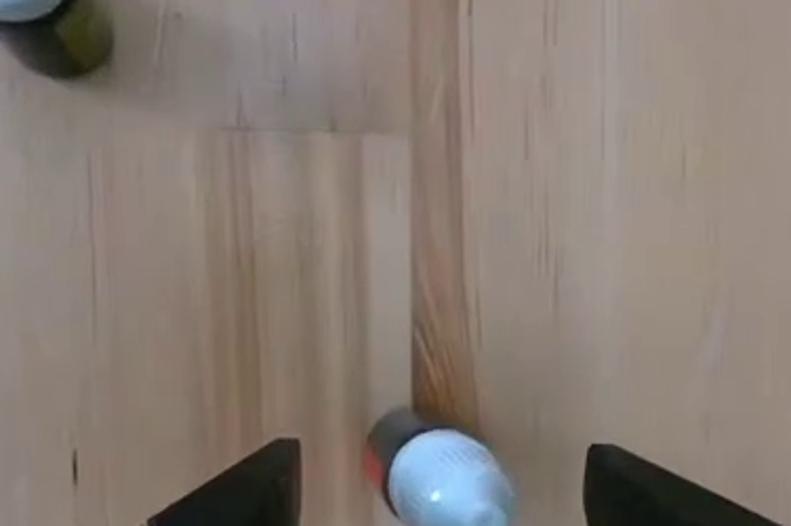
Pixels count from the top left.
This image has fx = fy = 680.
sideways offset the small bottle seen at (434, 470) vs gripper
Tell me briefly.
Looks like 0.004 m left.
